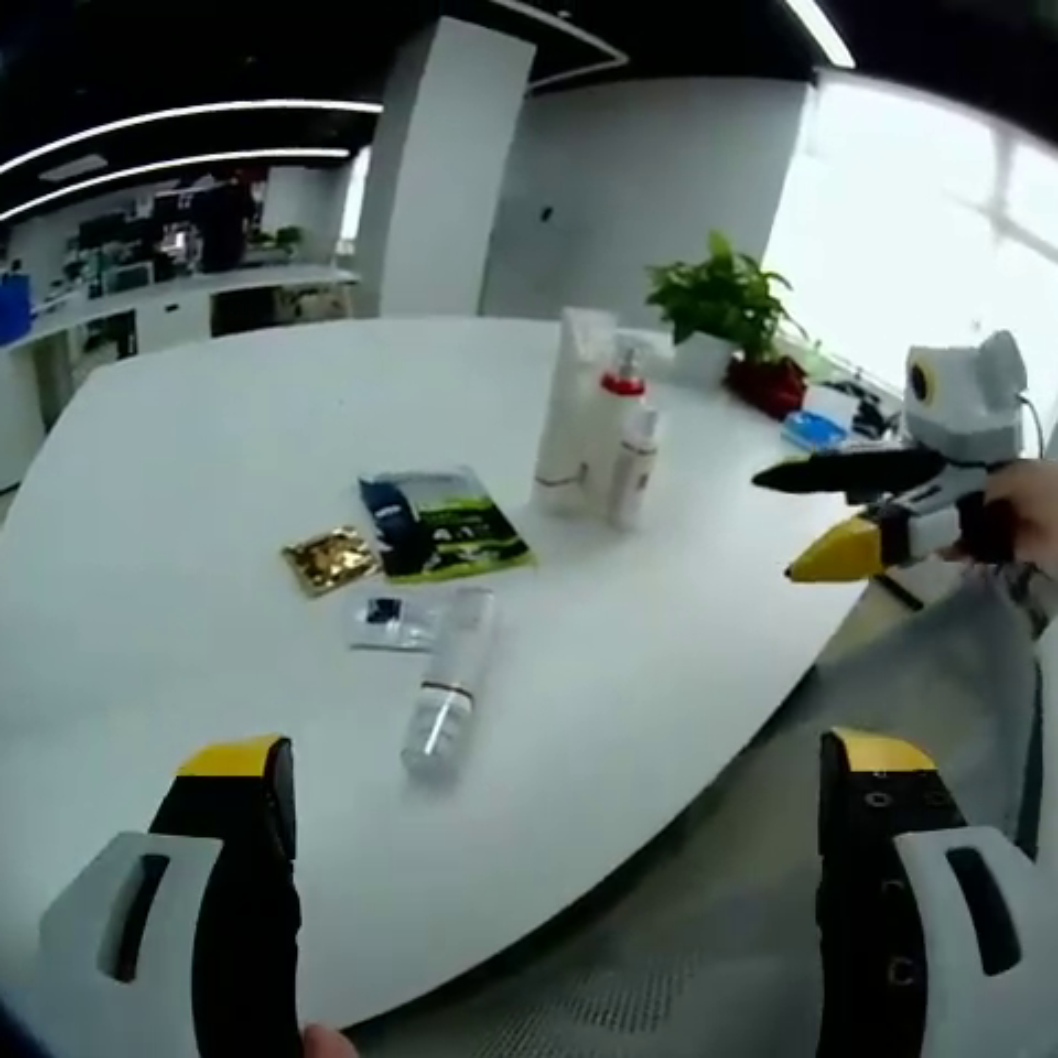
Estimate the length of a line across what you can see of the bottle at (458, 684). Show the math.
Physical size ≈ 2.8 cm
Endpoints: (426, 675), (477, 690)
Size in pixels = √((477 − 426)² + (690 − 675)²) = 53 px
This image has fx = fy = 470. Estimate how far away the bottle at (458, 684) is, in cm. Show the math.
Distance = focal length × physical size ÷ size in pixels = 470 × 2.8 ÷ 53 = 24.8 cm
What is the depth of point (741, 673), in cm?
31.0
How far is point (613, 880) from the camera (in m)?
0.183
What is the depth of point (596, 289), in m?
2.724
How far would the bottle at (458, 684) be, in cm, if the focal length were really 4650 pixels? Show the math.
Distance = focal length × physical size ÷ size in pixels = 4650 × 2.8 ÷ 53 = 245.7 cm
